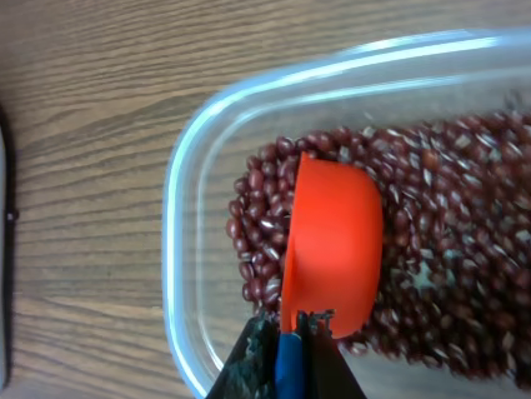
Measured end to end, the orange scoop is approximately 49 mm.
